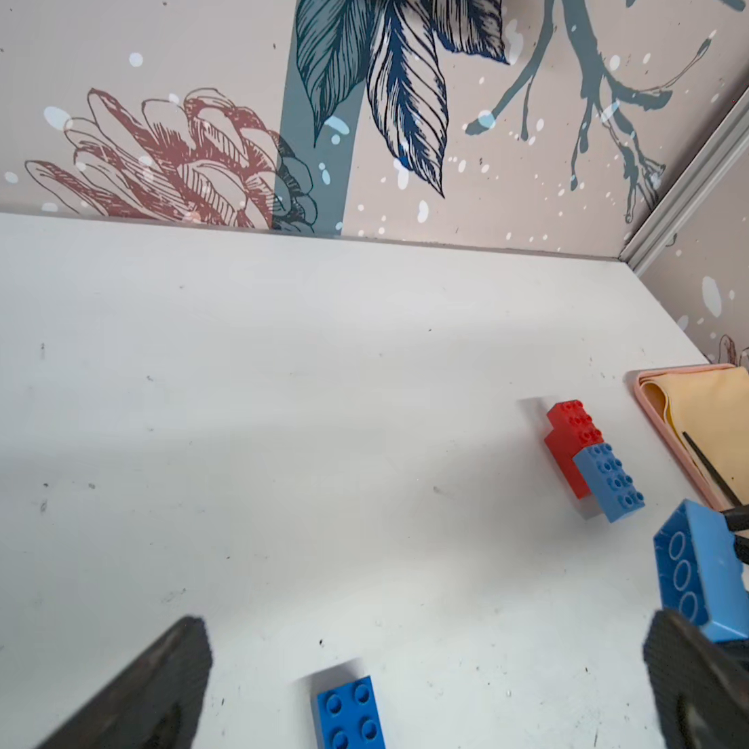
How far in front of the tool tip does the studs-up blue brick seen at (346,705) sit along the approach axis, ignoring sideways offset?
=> About 8.5 centimeters.
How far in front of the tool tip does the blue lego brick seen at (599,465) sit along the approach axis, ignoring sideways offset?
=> About 27.5 centimeters.
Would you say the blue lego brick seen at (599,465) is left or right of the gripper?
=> Right.
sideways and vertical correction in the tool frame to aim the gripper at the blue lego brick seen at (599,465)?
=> Right: 16.2 centimeters, then down: 17.0 centimeters.
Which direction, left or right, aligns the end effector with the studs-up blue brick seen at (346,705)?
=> Left.
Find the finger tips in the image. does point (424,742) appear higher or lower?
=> Lower.
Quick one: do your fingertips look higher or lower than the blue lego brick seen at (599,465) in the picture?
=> Lower.
